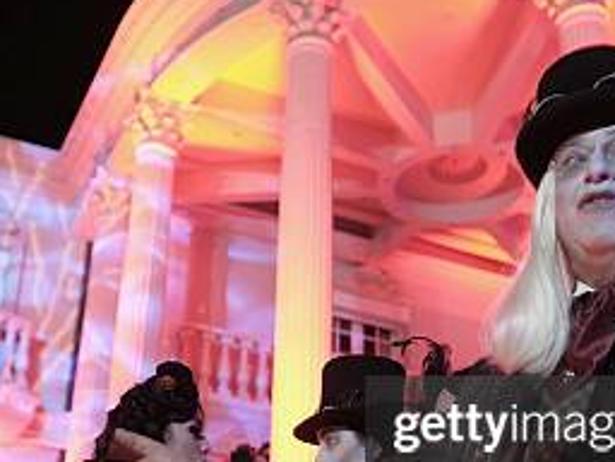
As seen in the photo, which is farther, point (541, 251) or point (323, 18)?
point (323, 18)

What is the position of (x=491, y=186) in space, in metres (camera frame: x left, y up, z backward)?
(-2.67, 0.63, -13.67)

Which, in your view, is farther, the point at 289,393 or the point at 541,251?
the point at 289,393

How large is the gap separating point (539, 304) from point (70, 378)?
1171 centimetres

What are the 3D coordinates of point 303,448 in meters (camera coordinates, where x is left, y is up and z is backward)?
(0.03, -1.80, -7.47)

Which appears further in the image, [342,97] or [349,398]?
[342,97]

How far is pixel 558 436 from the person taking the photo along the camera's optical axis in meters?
1.46

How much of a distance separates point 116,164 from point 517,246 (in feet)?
21.6

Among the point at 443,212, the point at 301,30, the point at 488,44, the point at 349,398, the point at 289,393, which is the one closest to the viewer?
the point at 349,398

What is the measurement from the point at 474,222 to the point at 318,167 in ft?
18.3

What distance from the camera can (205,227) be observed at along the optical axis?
14364 millimetres

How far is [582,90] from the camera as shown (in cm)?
173

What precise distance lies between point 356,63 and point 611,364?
9.85m

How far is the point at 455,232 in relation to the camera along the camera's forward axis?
15.6 m

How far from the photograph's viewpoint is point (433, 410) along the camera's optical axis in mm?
1657

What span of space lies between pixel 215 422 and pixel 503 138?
5.36 meters

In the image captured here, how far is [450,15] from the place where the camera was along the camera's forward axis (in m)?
10.9

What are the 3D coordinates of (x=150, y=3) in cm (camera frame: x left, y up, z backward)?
(193, 276, -1115)

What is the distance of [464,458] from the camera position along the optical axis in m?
1.55

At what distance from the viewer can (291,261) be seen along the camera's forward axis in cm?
842

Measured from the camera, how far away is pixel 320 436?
12.5 ft

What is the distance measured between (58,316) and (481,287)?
7.28 meters

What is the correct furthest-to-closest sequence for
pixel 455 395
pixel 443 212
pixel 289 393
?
pixel 443 212
pixel 289 393
pixel 455 395
